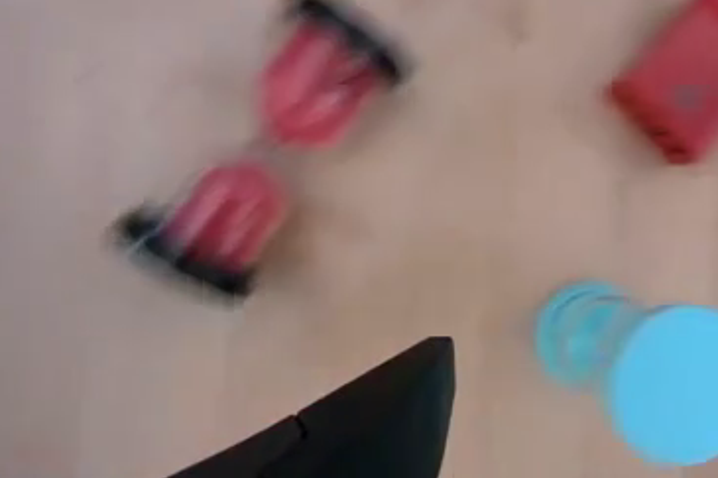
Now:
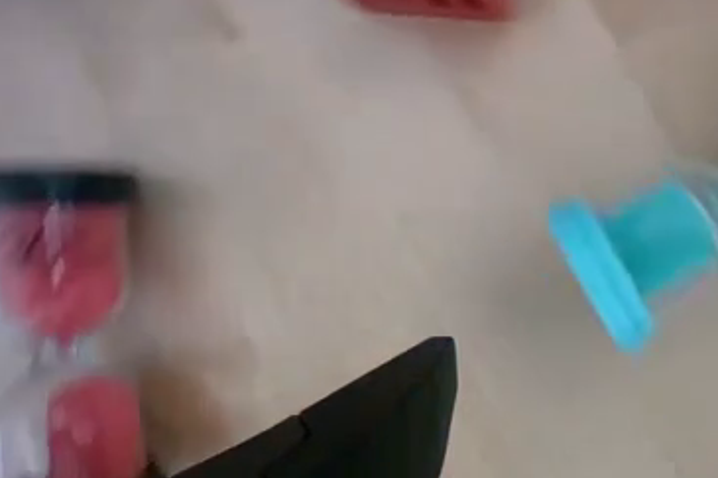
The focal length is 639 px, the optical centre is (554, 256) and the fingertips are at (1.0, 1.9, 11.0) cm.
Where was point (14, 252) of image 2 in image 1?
[315, 67]
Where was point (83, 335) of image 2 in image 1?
[293, 146]
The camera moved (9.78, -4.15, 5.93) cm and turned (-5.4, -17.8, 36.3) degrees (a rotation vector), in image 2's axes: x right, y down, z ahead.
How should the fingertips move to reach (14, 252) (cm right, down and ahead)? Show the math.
Same point in image 1: (315, 67)
Lens distortion: small
With the camera's turn undone = (315, 67) rotated by (5.4, 17.8, -36.3) degrees = (432, 133)
Disparity in x = 432 - 14 = 418 px
Pixels from centre = 432 - 554 = -122 px
Depth = (focal length * move right - pixels from centre * move ahead) / disparity = (639 * 9.78 - (-122) * 5.93) / 418 = (6249.42 - (-723.46)) / 418 = 6972.88 / 418 = 16.7 cm
Right of the camera ≈ -14.3 cm
Down from the camera ≈ -0.1 cm
From the fingertips = (right, down, depth) - fingertips = (-14.3, -0.1, 16.7) - (1.0, 1.9, 11.0) = (-15.3, -2.0, 5.7) cm
Between the fingers? no
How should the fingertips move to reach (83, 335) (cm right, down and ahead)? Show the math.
Same point in image 1: (293, 146)
Lens distortion: small
With the camera's turn undone = (293, 146) rotated by (5.4, 17.8, -36.3) degrees = (461, 204)
Disparity in x = 461 - 83 = 378 px
Pixels from centre = 461 - 554 = -93 px
Depth = (focal length * move right - pixels from centre * move ahead) / disparity = (639 * 9.78 - (-93) * 5.93) / 378 = (6249.42 - (-551.49)) / 378 = 6800.91 / 378 = 18.0 cm
Right of the camera ≈ -13.5 cm
Down from the camera ≈ 2.3 cm
From the fingertips = (right, down, depth) - fingertips = (-13.5, 2.3, 18.0) - (1.0, 1.9, 11.0) = (-14.5, 0.4, 7.0) cm
Between the fingers? no
